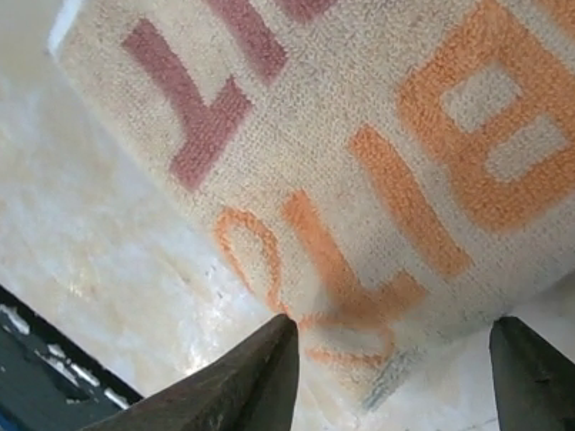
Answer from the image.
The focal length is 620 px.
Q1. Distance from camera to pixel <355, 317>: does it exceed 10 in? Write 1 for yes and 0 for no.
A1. 0

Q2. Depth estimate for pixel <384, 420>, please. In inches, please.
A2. 7.3 in

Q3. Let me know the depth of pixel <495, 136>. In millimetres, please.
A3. 126 mm

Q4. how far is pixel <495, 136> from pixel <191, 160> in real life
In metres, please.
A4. 0.084 m

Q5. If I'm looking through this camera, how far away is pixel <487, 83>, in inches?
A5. 4.8 in

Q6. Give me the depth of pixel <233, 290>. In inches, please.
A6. 8.0 in

